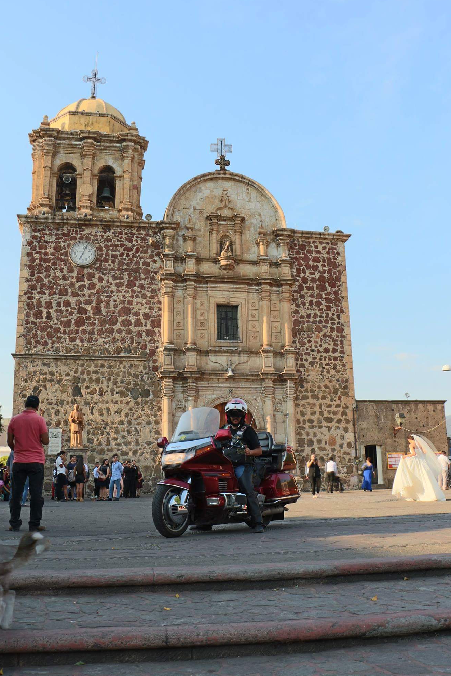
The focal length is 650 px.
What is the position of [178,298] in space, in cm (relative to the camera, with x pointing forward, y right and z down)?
(2290, -165, -139)

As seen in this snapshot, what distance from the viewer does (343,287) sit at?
2438 centimetres

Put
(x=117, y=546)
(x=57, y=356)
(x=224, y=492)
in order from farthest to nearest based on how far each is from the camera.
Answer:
(x=57, y=356) → (x=224, y=492) → (x=117, y=546)

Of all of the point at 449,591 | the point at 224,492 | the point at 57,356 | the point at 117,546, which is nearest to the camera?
the point at 449,591

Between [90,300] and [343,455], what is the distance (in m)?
10.3

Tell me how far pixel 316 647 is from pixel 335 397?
20369 millimetres

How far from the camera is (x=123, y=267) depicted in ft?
74.9

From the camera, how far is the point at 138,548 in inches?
241

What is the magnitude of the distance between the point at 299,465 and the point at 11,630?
19836 mm

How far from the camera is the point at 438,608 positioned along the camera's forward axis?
3532 millimetres

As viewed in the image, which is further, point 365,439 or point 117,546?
point 365,439

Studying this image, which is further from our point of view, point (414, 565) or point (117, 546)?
point (117, 546)

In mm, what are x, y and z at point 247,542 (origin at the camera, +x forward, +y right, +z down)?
(6548, 225, 2063)

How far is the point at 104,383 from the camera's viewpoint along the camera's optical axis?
2162 cm

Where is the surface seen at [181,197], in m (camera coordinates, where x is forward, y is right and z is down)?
(23.89, -1.62, -5.17)

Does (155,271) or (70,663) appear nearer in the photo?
(70,663)

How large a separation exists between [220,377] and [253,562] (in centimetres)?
1745

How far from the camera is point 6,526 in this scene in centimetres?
866

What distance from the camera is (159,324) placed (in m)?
22.6

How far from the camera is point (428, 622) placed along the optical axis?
333cm

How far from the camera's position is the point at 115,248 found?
22889 millimetres

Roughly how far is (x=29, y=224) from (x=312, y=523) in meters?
17.0

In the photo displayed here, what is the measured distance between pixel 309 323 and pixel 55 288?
9.10m
